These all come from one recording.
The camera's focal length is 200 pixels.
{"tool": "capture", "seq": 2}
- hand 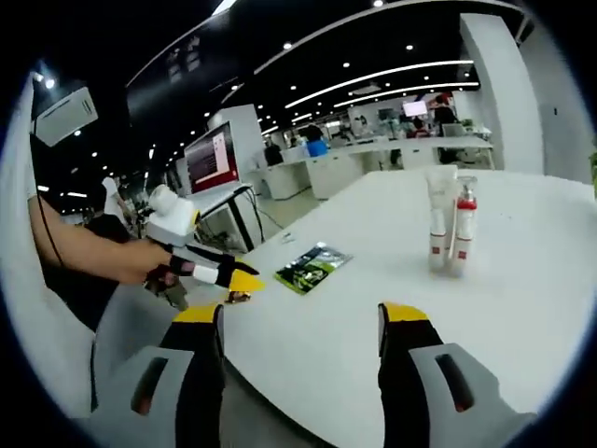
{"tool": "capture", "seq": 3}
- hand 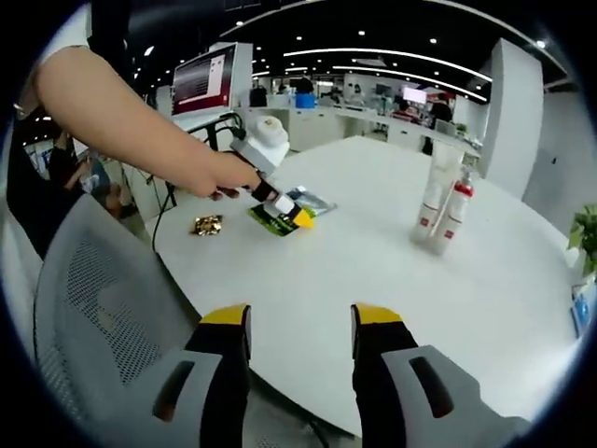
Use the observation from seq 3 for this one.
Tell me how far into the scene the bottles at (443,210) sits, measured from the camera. Around 26.7 centimetres
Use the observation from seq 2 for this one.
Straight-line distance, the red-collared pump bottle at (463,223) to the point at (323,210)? Around 54.4 centimetres
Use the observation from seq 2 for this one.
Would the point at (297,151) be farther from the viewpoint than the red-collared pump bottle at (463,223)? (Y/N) Y
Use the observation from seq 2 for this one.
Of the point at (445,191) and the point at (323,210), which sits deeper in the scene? The point at (323,210)
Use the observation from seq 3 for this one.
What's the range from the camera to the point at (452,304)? Around 21.4 centimetres
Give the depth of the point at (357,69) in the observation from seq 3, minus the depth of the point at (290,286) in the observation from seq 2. 409.1 centimetres
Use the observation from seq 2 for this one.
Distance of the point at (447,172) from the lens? Around 24.4 centimetres
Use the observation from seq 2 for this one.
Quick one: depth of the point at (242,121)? Around 432.1 centimetres
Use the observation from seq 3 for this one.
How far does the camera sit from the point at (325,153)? Around 74.4 centimetres
